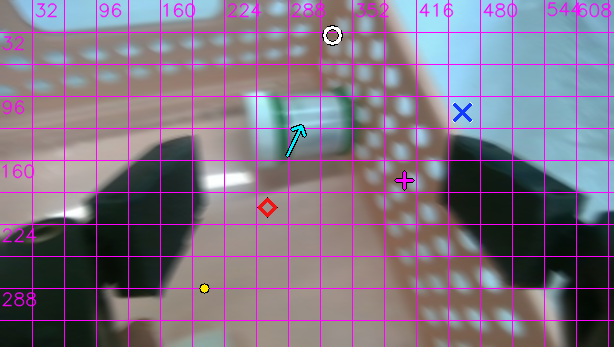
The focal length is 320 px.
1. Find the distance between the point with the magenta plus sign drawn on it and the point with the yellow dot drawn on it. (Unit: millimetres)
~111mm
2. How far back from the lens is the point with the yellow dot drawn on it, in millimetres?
Estimated at 156mm.
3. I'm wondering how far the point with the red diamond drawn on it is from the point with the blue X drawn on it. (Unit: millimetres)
I'd say 158mm.
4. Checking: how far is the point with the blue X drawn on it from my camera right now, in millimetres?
Depth: 228mm.
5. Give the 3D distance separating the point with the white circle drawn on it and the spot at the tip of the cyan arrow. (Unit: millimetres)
Looks like 58mm.
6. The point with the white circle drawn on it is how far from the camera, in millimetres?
The camera is 176mm from the point with the white circle drawn on it.
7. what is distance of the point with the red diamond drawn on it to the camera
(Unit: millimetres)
Somewhere near 176mm.
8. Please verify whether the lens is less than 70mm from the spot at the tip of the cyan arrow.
no
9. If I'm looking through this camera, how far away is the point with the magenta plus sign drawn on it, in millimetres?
Roughly 147mm.
